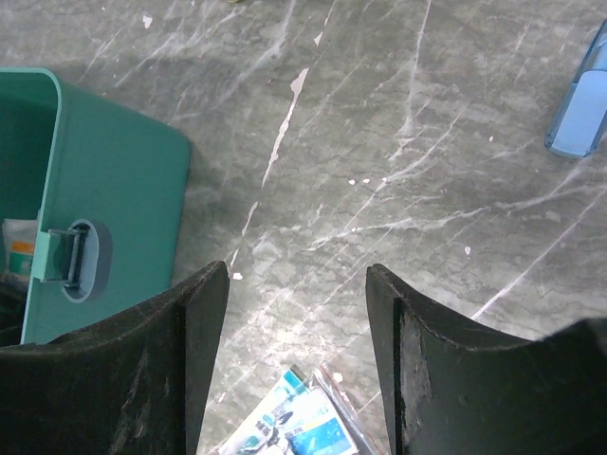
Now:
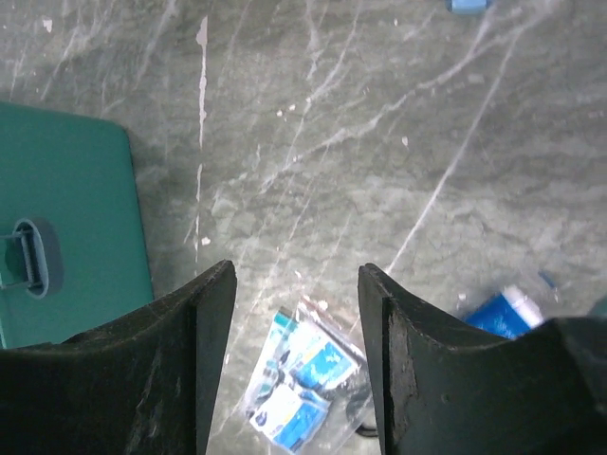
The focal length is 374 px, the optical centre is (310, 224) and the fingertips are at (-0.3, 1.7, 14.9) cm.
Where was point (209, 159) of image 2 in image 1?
[266, 200]
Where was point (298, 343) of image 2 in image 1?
[303, 409]
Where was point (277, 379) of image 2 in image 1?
[269, 437]
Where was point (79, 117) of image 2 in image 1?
[153, 120]
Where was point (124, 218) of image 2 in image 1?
[164, 229]
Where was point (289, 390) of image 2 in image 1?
[281, 452]
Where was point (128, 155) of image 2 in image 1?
[186, 168]
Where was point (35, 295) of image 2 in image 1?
[72, 297]
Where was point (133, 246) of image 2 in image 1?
[163, 259]
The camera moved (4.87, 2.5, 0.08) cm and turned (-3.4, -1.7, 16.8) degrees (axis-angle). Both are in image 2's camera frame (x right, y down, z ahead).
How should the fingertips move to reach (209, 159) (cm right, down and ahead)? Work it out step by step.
Match in image 1: (266, 200)
Lens distortion: small
Without the rotation = (266, 200) rotated by (3.4, 1.7, -16.8) degrees = (269, 190)
Disparity in x = 269 − 209 = 60 px
Pixels from centre = 269 − 310 = -41 px
Depth = (focal length × move right − pixels from centre × move ahead) / disparity = (374 × 4.87 − (-41) × 0.08) / 60 = (1821.38 − (-3.28)) / 60 = 1824.66 / 60 = 30.4 cm
Right of the camera = (x − centre x) × depth / focal length = (209 − 310) × 30.4 / 374 = -8.2 cm
Down from the camera = (y − centre y) × depth / focal length = (159 − 224) × 30.4 / 374 = -5.3 cm
Offset = (right, down, depth) − fingertips = (-8.2, -5.3, 30.4) − (-0.3, 1.7, 14.9) = (-7.9, -7.0, 15.5) cm
If I closed now, would that point be between the fingertips? no
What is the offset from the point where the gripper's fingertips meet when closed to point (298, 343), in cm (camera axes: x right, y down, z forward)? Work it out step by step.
Match in image 1: (303, 409)
Lens distortion: small
Without the rotation = (303, 409) rotated by (3.4, 1.7, -16.8) degrees = (363, 375)
Disparity in x = 363 − 298 = 65 px
Pixels from centre = 363 − 310 = 53 px
Depth = (focal length × move right − pixels from centre × move ahead) / disparity = (374 × 4.87 − 53 × 0.08) / 65 = (1821.38 − 4.24) / 65 = 1817.14 / 65 = 28.0 cm
Right of the camera = (x − centre x) × depth / focal length = (298 − 310) × 28.0 / 374 = -0.9 cm
Down from the camera = (y − centre y) × depth / focal length = (343 − 224) × 28.0 / 374 = 8.9 cm
Offset = (right, down, depth) − fingertips = (-0.9, 8.9, 28.0) − (-0.3, 1.7, 14.9) = (-0.6, 7.2, 13.1) cm
If I closed now, would that point be between the fingertips? no
